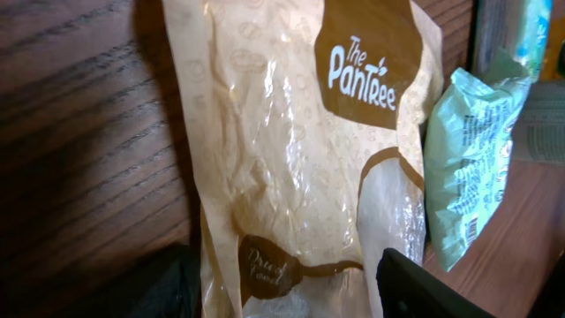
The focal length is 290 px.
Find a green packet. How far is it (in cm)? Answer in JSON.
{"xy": [468, 149], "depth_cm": 15.0}
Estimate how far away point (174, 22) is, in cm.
7.7
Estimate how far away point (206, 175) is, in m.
0.086
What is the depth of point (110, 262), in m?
0.083
